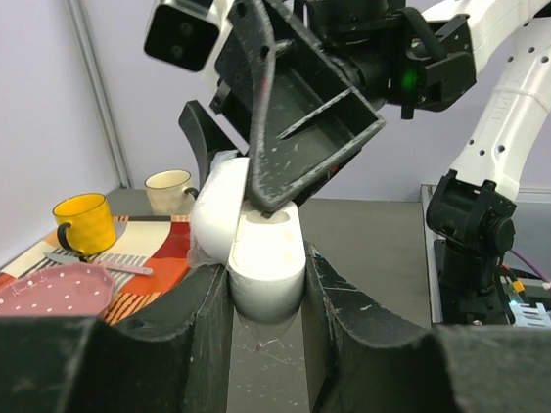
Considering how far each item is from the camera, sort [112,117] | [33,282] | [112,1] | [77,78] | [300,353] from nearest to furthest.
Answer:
[300,353], [33,282], [112,1], [77,78], [112,117]

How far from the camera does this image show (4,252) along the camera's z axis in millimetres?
700

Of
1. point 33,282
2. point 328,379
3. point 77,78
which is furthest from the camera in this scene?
point 77,78

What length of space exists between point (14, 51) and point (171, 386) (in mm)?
858

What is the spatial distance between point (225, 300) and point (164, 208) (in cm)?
63.3

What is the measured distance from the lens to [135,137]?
92.9cm

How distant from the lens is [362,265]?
0.58 metres

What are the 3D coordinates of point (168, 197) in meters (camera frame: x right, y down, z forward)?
(-0.196, -0.017, 0.698)

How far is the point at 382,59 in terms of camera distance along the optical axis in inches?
11.11

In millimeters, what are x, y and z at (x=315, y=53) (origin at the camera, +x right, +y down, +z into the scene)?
(19, -74, 184)

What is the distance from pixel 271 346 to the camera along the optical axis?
45.4 cm

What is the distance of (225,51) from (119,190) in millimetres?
789

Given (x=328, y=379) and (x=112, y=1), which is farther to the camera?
(x=112, y=1)

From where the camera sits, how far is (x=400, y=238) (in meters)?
0.63

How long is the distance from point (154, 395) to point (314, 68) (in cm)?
16.7

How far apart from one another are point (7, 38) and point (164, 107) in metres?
0.32

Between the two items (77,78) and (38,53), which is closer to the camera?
(38,53)

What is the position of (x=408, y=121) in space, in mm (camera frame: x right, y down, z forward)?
(256, -163, 739)

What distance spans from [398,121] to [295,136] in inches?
24.97

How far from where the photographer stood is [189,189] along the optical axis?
706 mm

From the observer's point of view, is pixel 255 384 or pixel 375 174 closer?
pixel 255 384

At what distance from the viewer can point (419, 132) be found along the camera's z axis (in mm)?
743

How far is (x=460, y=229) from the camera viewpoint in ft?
1.43
